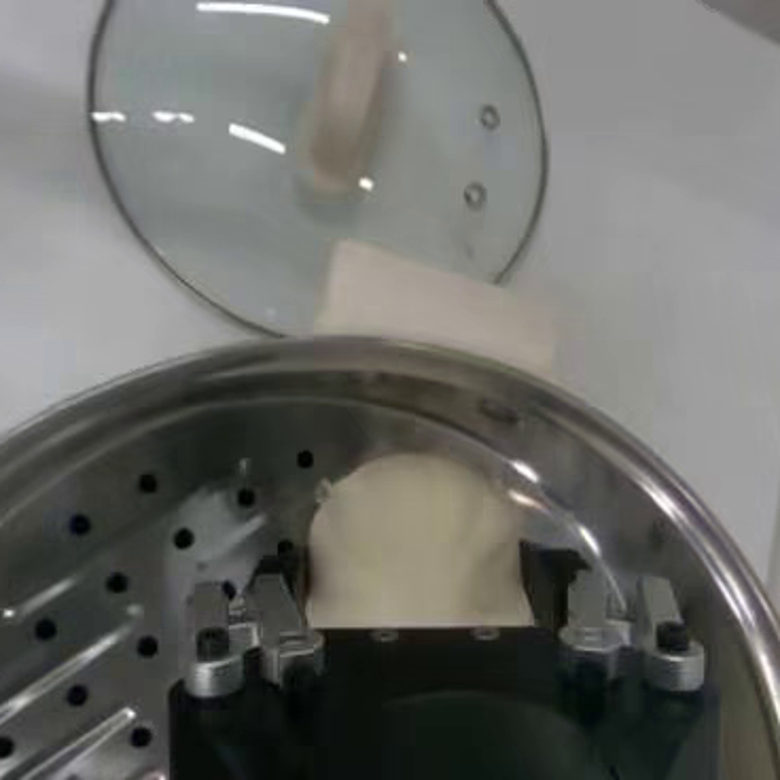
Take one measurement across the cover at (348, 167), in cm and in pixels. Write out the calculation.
Physical size: about 27.9 cm
Edges: (102, 167), (543, 167)
Apparent size = 543 - 102 = 441 px
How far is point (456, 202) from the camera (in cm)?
45.0
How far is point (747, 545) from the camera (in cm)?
47.9
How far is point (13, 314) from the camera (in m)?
0.373
